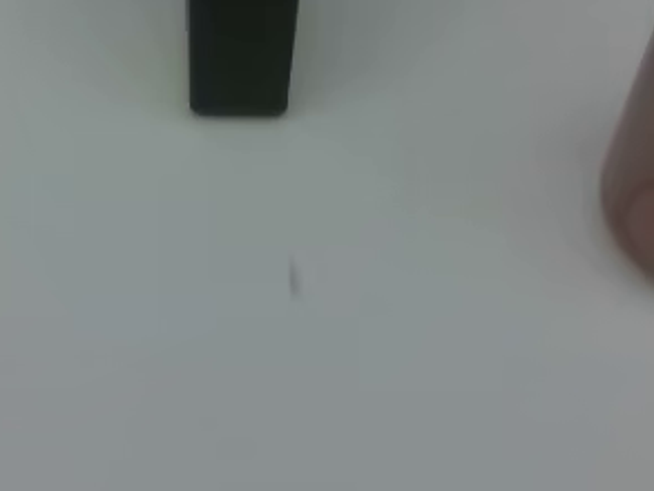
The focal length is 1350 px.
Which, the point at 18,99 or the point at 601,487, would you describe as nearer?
the point at 601,487

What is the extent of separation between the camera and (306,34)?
46.9 centimetres

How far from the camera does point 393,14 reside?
18.75 inches

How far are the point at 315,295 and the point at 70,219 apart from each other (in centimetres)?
8.0

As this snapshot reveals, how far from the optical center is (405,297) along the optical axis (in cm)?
41.5

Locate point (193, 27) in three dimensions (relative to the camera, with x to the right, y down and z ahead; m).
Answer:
(-0.040, -0.066, 0.405)

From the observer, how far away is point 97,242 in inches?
16.38

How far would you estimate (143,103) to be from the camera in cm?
44.6

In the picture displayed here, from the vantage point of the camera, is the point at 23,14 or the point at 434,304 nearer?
the point at 434,304

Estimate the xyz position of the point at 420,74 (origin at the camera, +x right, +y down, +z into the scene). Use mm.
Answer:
(32, -58, 463)

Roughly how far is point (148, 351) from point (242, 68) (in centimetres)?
9.3

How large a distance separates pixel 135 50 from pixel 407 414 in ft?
0.52

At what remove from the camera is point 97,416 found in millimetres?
385

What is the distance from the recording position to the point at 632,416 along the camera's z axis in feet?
1.31

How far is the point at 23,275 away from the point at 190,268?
5.1cm

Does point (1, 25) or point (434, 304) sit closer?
point (434, 304)

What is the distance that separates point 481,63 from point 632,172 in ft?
0.28

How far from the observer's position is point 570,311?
417 mm

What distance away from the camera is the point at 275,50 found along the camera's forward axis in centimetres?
41.4

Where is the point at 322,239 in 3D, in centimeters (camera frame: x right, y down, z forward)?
(-0.1, -0.2, 42.3)

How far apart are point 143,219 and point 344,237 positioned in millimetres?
63
